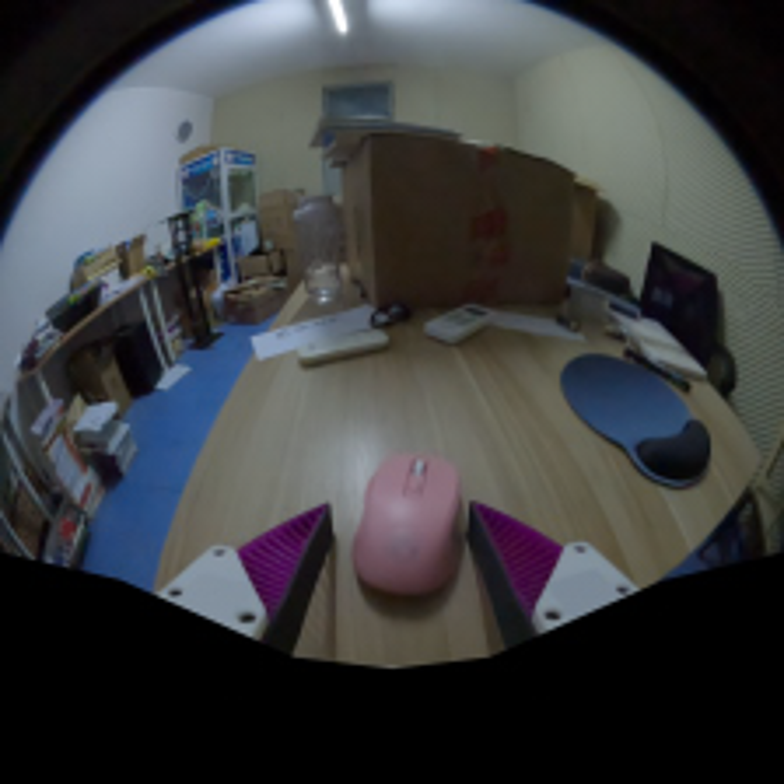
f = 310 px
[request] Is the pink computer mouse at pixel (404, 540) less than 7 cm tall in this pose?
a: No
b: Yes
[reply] b: Yes
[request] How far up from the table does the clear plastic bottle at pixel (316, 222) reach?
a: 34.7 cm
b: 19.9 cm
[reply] b: 19.9 cm
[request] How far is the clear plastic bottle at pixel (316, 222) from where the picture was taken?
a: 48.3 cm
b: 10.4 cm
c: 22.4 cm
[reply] a: 48.3 cm
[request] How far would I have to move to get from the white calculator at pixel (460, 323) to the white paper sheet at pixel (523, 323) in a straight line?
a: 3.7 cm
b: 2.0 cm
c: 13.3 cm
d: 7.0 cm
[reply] c: 13.3 cm
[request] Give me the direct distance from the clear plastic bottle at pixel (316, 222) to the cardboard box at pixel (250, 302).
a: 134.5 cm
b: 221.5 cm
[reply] b: 221.5 cm
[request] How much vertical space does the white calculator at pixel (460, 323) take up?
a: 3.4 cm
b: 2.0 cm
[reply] b: 2.0 cm
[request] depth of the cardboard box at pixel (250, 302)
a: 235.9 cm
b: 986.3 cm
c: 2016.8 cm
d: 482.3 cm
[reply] a: 235.9 cm
